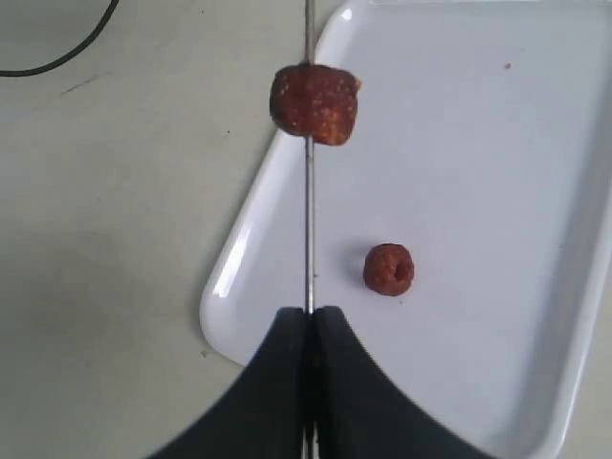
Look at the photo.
> Compare point (450, 119) with point (434, 379): which one is closer to the camera?
Looks like point (434, 379).
> Is the separation between point (152, 103) and the camera under 20 inches? (Y/N)
Y.
> I'd like to know how much farther point (30, 29) is than point (89, 324) from where the camera is. In inches, please.
Approximately 7.9 inches.
> Looking at this photo, would you say point (411, 80) is nearer to the camera than point (588, 297)? (Y/N)
N.
> Report the point-to-point distance between point (450, 119) and point (30, 29). In inches, please.
It comes to 19.1 inches.
> Tell me the distance between point (89, 324) and point (434, 379). In inches, please.
~9.1 inches
